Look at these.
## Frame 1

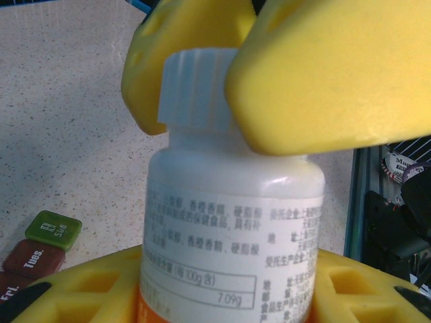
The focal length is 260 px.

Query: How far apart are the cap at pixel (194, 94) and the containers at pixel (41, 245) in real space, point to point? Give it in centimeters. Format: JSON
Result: {"answer_cm": 24}
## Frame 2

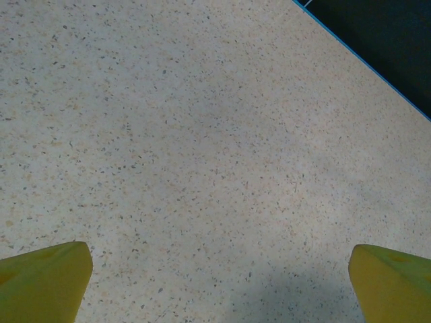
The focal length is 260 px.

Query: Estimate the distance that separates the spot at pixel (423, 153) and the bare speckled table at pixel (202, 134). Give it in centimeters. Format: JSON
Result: {"answer_cm": 46}
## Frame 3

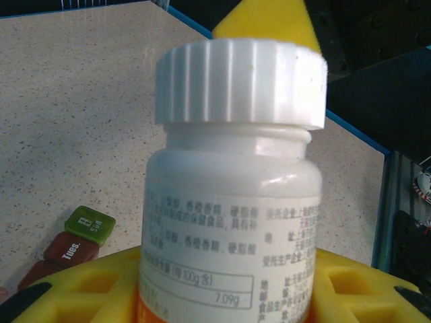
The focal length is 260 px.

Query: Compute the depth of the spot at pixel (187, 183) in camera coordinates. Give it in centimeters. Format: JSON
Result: {"answer_cm": 5}
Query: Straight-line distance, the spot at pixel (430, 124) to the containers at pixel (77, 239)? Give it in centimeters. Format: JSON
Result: {"answer_cm": 68}
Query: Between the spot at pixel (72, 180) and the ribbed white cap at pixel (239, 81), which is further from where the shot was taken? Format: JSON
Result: {"answer": "spot at pixel (72, 180)"}
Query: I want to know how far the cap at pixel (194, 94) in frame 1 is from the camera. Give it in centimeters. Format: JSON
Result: {"answer_cm": 5}
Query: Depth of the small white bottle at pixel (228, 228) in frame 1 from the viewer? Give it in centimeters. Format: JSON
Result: {"answer_cm": 5}
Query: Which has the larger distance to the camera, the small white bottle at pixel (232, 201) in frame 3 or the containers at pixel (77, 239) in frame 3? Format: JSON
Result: {"answer": "containers"}
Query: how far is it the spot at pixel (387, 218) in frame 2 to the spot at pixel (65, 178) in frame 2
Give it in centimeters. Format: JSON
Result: {"answer_cm": 43}
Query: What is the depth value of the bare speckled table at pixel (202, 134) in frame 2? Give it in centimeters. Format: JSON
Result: {"answer_cm": 29}
